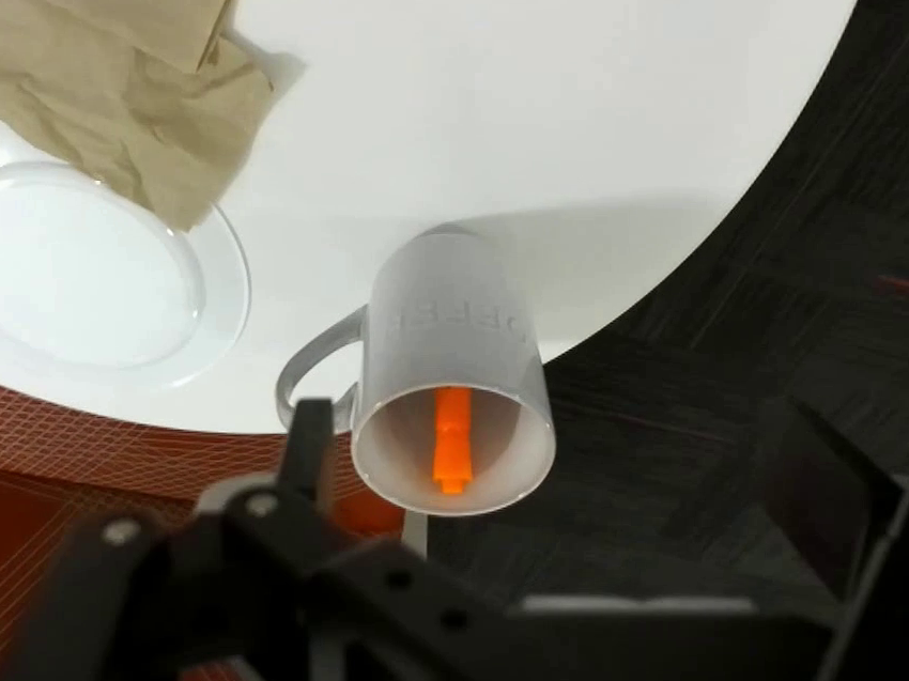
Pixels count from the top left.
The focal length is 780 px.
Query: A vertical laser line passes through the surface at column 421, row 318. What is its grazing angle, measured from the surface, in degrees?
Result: 1
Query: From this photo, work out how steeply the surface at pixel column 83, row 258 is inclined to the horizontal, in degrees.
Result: 1
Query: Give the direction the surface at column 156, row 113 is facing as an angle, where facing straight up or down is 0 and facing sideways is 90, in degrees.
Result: 4
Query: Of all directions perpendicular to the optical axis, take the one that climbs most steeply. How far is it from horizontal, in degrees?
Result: 41
